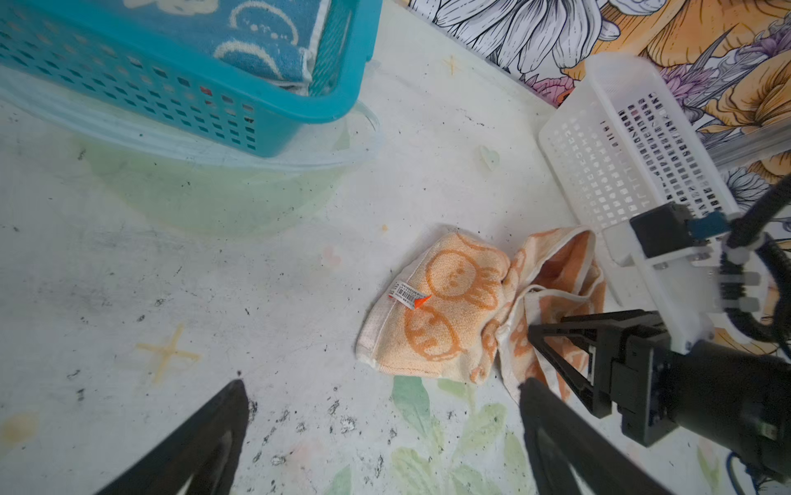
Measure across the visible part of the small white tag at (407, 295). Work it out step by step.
Actual span ≈ 3.1 cm
Opposite edges: (390, 286), (422, 303)
Apparent span = √((422 − 390)² + (303 − 286)²) = 36 px
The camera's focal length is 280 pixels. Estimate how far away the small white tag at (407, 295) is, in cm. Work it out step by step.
Distance from the camera = focal length × actual span / apparent span = 280 × 3.1 / 36 = 24.1 cm
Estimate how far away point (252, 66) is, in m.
0.190
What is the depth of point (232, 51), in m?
0.183
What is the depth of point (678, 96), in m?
0.499
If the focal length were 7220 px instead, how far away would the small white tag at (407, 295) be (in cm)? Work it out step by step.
Distance from the camera = focal length × actual span / apparent span = 7220 × 3.1 / 36 = 621.7 cm
